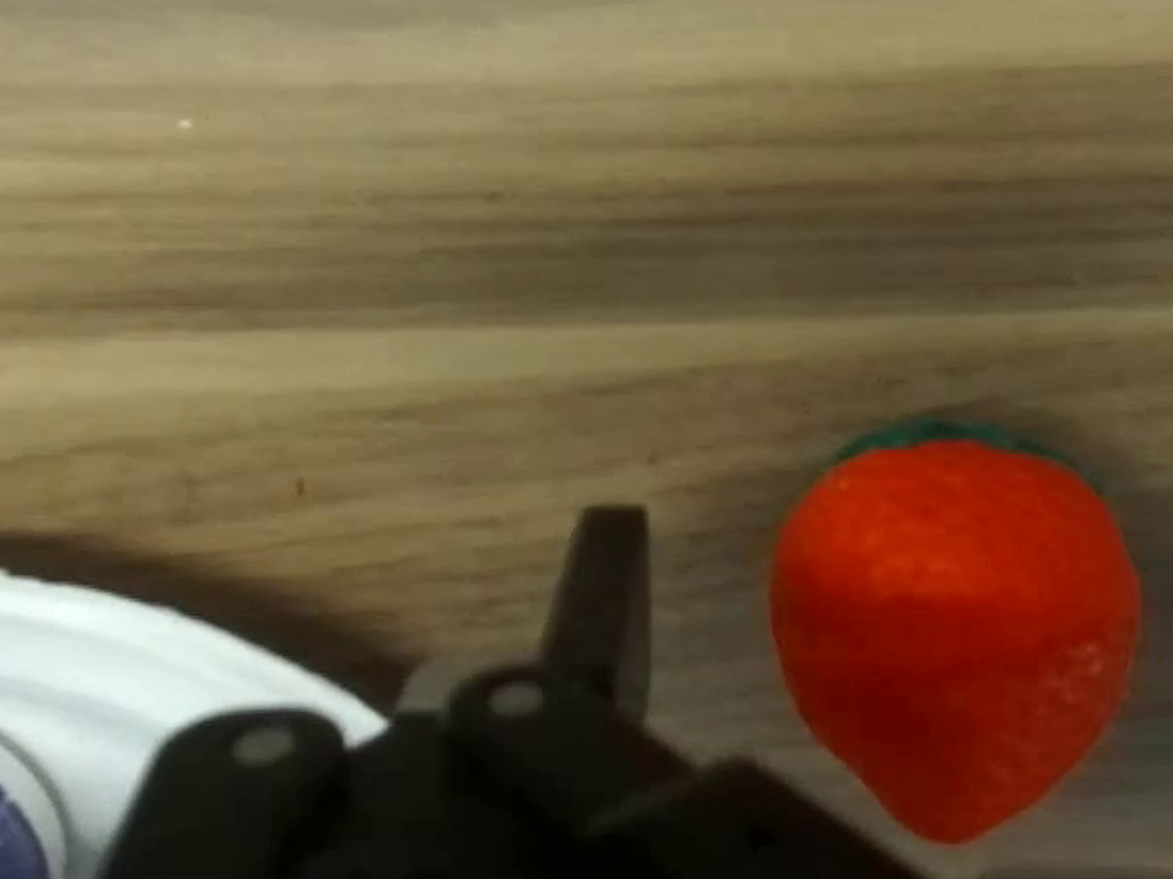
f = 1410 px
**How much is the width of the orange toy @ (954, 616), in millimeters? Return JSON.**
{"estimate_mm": 45}

